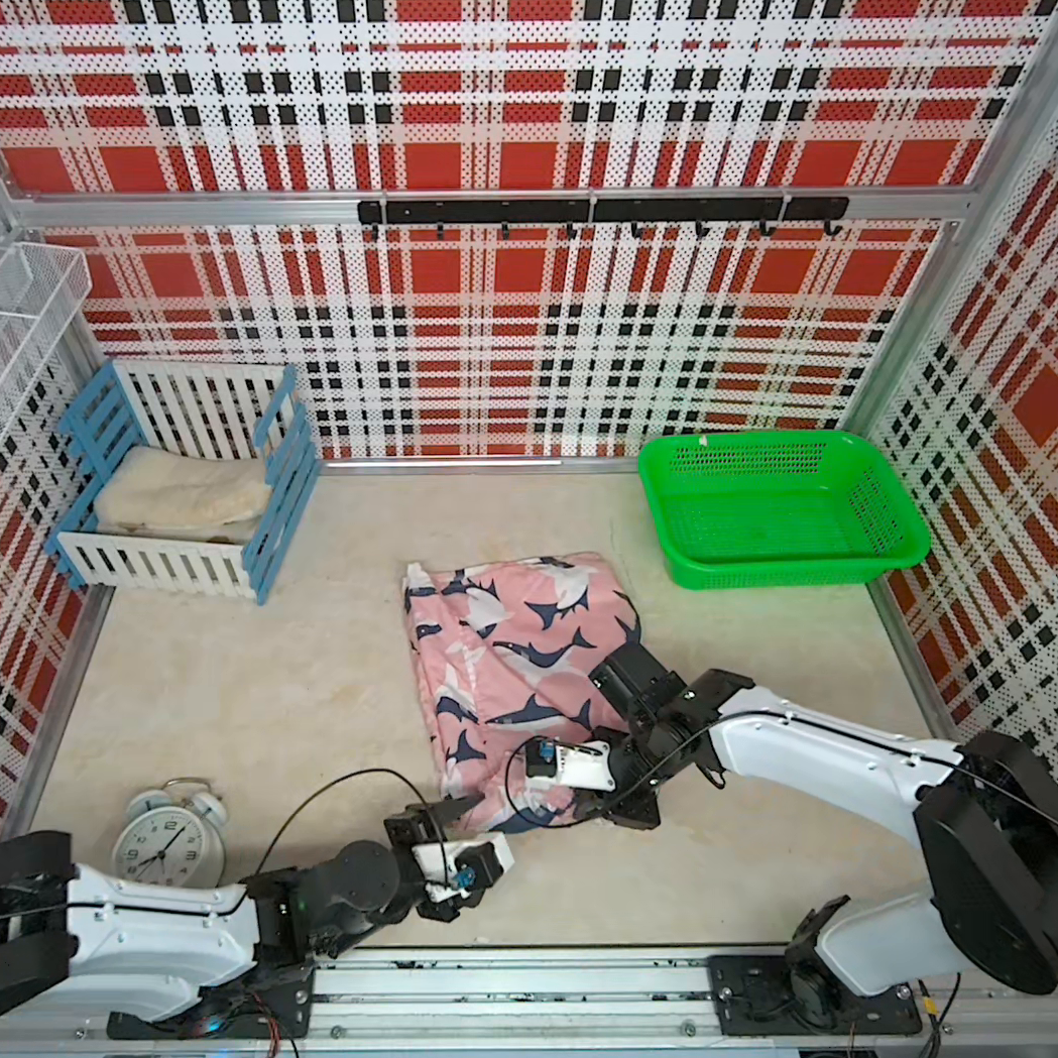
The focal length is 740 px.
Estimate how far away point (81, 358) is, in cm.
106.8
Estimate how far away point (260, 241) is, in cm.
97.7
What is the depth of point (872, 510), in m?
1.111
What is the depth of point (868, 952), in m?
0.590
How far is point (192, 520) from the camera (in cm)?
108.9
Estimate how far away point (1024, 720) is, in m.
0.873
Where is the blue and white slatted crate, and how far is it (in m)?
(185, 472), 1.175 m
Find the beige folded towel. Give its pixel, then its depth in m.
(147, 488), 1.140 m
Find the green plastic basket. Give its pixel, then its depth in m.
(771, 509), 1.195 m
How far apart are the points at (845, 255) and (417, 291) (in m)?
0.582
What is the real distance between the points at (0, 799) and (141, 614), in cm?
28.1
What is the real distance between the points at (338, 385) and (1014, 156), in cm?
91.9
